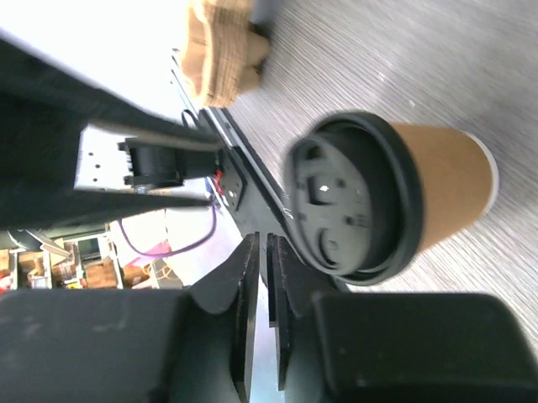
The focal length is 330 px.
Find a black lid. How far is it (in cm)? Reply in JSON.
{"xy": [354, 189], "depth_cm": 14.0}
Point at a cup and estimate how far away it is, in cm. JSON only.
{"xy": [380, 189], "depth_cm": 13.6}
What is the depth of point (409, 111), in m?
0.227
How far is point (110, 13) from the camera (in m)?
0.602
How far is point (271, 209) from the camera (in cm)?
42.8
